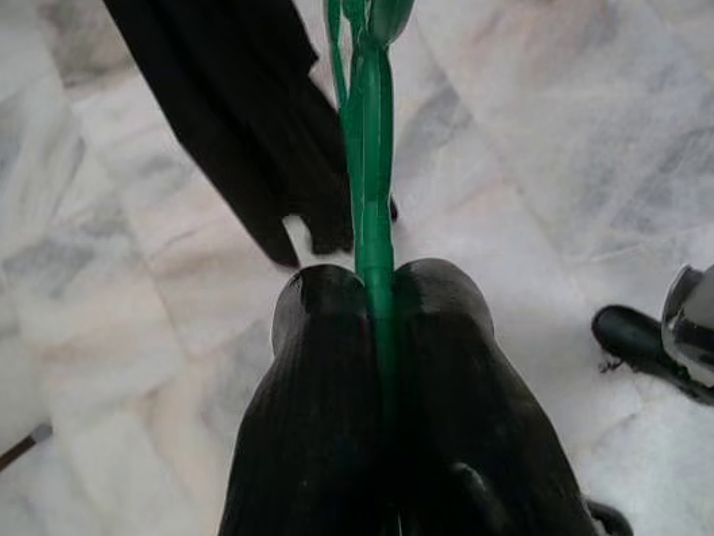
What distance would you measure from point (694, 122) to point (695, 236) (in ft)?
0.568

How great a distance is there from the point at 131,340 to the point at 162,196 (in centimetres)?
24.9

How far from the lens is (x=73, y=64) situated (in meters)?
0.986

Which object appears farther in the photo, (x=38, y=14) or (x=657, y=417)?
(x=38, y=14)

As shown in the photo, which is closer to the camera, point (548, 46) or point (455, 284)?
point (455, 284)

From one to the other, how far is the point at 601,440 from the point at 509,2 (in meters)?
0.692

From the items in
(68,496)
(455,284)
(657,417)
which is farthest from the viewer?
(68,496)

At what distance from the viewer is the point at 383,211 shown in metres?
0.098

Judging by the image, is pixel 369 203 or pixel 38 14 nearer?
pixel 369 203

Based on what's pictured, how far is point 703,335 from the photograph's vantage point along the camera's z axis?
0.372 m

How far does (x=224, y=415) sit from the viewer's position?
844mm

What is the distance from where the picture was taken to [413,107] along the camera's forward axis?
883mm

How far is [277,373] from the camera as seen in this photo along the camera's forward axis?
0.069 m

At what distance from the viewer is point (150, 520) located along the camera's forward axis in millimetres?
838

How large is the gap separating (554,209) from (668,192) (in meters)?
0.155

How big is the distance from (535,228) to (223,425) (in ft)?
1.840

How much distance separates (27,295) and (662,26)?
112.7cm

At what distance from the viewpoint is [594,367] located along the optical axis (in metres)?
0.750

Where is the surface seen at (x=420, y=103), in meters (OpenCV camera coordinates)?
(0.103, -0.268, 0.882)

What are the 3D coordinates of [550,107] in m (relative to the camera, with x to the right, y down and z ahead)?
(0.299, -0.249, 0.848)

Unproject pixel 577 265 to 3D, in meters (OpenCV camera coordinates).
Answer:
(0.312, -0.004, 0.782)

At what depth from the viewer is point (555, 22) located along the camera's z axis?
876 millimetres

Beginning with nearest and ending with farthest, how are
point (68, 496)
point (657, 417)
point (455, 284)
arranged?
point (455, 284) → point (657, 417) → point (68, 496)
